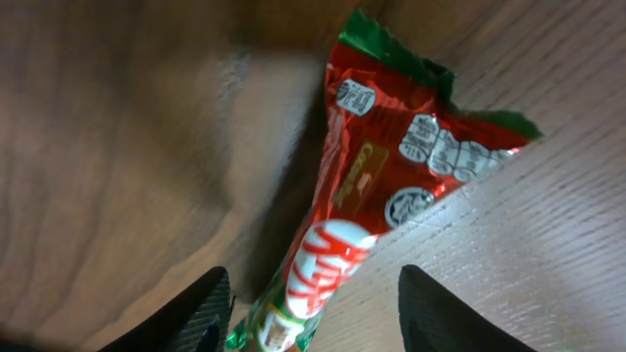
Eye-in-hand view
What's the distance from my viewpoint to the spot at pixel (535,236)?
That's 10.4 cm.

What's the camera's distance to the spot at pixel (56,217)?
The depth is 11.3 cm.

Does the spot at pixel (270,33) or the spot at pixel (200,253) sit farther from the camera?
I'd go with the spot at pixel (200,253).

